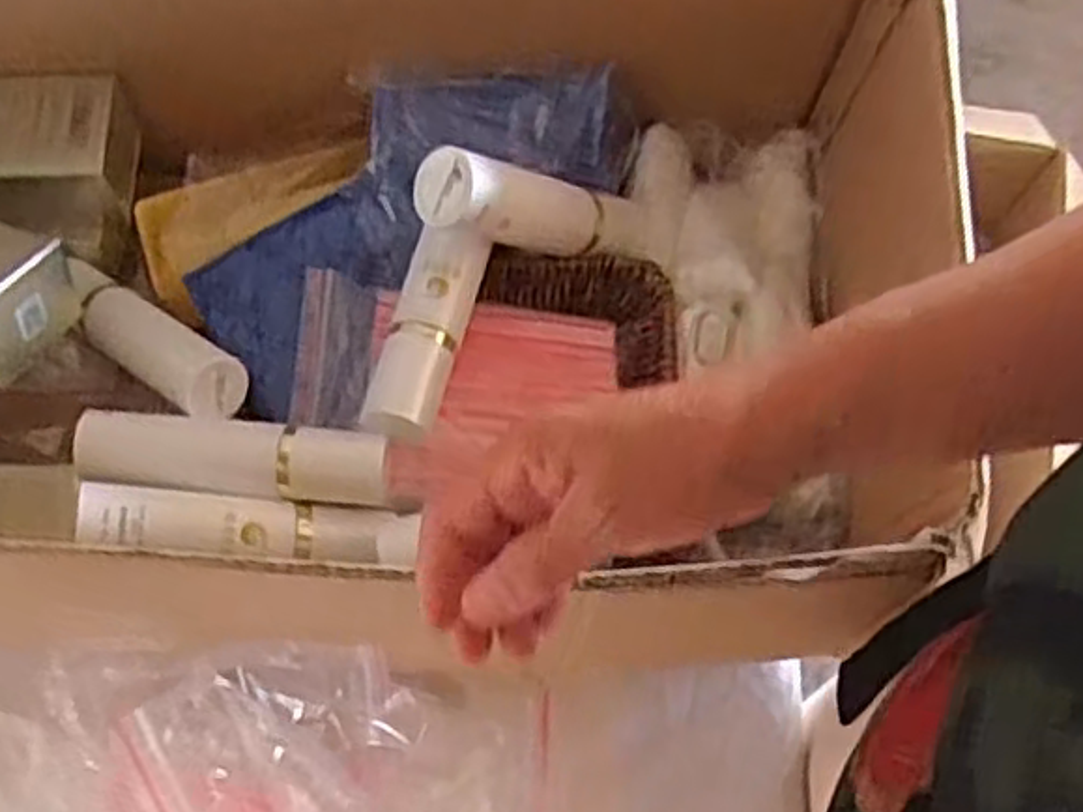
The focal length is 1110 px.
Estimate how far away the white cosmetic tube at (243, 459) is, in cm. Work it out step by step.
Opposite edges: (72, 443), (388, 473)
Actual size ≈ 17.8 cm
Size in pixels = sqrt((388 - 72)^2 + (473 - 443)^2) = 317 px
Depth = focal length * actual size / size in pixels = 1110 * 17.8 / 317 = 62.3 cm
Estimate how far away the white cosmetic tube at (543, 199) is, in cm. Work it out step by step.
Opposite edges: (413, 182), (645, 233)
Actual size ≈ 13.4 cm
Size in pixels = sqrt((645 - 413)^2 + (233 - 182)^2) = 238 px
Depth = focal length * actual size / size in pixels = 1110 * 13.4 / 238 = 62.5 cm
